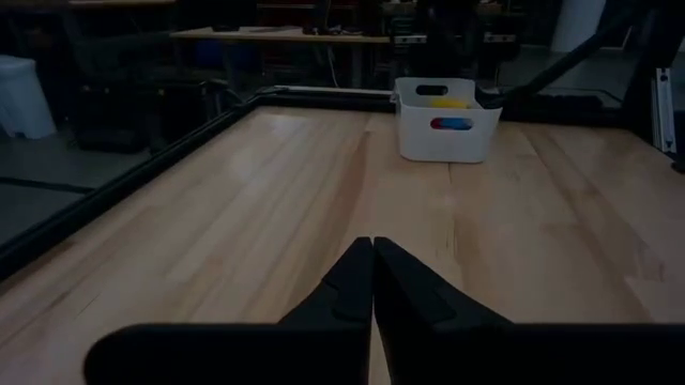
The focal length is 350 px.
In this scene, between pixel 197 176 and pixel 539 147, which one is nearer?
pixel 197 176

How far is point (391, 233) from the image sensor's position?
360 millimetres

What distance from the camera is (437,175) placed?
471 mm

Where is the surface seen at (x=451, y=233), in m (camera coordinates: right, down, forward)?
(0.111, 0.040, 0.360)

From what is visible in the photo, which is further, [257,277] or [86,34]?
[86,34]

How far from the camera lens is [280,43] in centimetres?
269.7

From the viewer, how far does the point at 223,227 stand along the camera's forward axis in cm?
36.9

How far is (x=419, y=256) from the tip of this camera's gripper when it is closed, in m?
0.232

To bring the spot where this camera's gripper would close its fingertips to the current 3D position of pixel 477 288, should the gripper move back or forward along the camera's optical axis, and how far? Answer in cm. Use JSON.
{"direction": "forward", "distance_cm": 18.5}

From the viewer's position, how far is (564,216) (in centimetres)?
38.9

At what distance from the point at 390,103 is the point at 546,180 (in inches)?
13.88

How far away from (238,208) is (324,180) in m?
0.119

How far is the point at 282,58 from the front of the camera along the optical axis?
3.481m

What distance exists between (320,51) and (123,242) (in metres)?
3.253

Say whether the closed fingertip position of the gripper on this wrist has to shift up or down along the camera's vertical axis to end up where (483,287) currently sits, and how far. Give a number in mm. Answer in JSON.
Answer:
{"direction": "down", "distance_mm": 59}

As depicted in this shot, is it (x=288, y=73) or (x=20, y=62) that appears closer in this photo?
(x=20, y=62)

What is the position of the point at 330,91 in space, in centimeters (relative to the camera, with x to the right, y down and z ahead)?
(-3.3, -23.8, 79.1)

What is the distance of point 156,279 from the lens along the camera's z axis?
30.1 centimetres

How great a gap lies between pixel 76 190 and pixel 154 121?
27.43 inches

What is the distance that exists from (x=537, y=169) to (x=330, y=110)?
1.348 feet

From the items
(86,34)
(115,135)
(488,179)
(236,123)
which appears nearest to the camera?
(488,179)

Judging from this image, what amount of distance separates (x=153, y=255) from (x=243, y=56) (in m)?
3.573

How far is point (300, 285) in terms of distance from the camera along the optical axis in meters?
0.297

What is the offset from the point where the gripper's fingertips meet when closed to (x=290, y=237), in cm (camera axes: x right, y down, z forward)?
(-6.5, 2.4, 24.3)

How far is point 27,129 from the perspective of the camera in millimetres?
2775

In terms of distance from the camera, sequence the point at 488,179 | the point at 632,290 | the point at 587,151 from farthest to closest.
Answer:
the point at 587,151
the point at 488,179
the point at 632,290

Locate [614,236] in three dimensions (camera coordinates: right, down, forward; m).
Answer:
(0.281, 0.043, 0.356)
